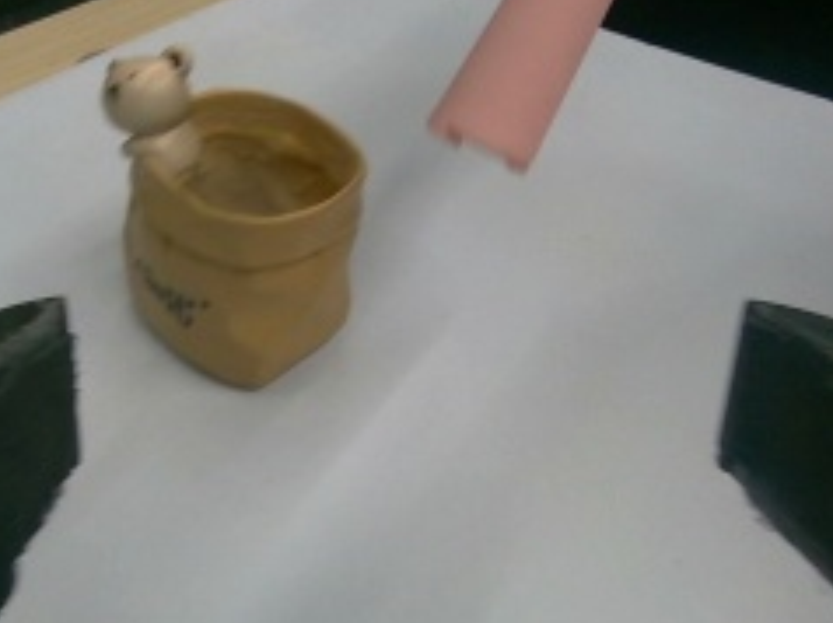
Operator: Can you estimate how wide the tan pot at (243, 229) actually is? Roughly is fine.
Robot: 7 centimeters.
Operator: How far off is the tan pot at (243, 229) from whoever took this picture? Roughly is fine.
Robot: 22 centimeters.
